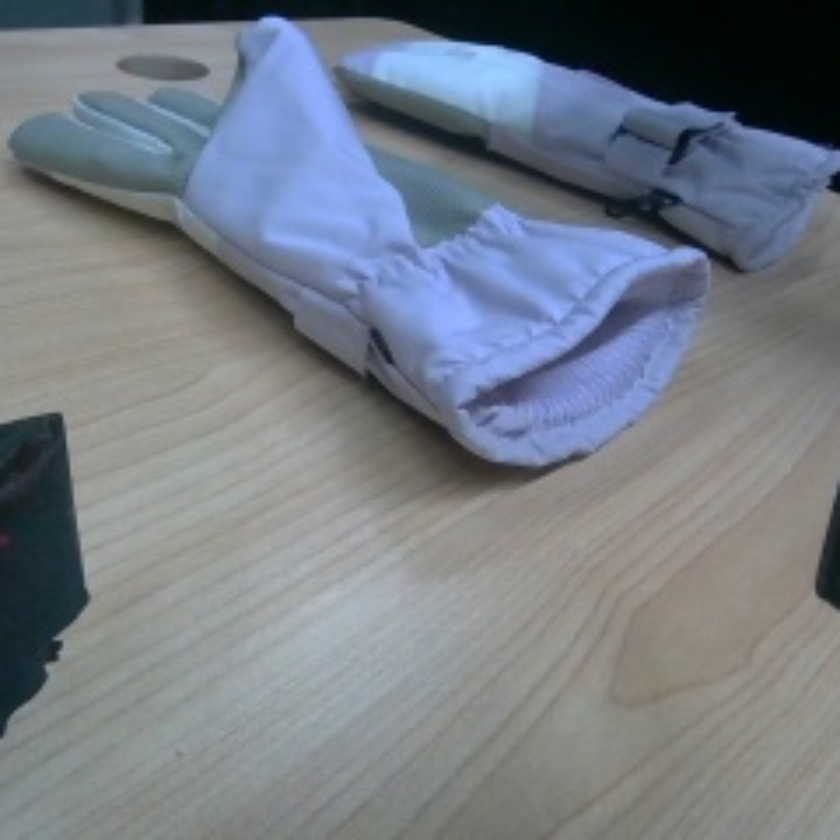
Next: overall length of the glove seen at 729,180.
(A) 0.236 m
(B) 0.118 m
A

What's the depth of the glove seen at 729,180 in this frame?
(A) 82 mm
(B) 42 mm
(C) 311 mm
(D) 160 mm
C

